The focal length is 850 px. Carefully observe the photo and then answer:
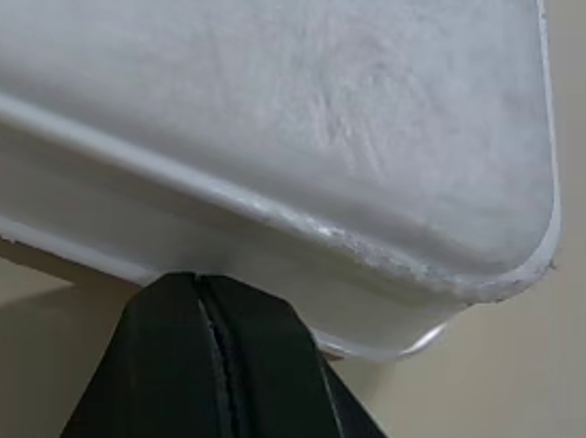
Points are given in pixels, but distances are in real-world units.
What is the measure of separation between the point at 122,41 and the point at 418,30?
3.8 centimetres

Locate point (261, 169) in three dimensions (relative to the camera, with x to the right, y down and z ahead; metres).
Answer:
(-0.003, -0.005, 0.085)

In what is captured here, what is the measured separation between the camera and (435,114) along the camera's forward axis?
98mm

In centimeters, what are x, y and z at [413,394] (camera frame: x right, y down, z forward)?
(1.6, 2.4, 12.0)

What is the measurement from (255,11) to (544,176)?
0.124 ft

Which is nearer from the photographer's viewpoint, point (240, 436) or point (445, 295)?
point (240, 436)

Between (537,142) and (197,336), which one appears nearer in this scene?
(197,336)

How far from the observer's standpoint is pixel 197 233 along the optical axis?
0.294 ft

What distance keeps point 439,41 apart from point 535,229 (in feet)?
0.083

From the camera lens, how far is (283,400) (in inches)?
2.64

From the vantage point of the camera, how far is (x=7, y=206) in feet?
0.291

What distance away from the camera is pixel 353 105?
9.3cm

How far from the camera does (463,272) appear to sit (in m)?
0.093

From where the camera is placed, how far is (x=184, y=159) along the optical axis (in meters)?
0.082

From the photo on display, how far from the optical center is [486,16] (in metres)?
0.112

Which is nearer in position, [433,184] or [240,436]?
[240,436]

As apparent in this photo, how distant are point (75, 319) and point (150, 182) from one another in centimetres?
2.5

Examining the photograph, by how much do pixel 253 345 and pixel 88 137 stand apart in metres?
0.026

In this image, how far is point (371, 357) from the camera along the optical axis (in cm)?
10.6

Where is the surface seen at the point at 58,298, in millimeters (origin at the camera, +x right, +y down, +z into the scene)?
(-28, 10, 99)

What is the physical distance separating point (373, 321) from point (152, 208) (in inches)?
1.18
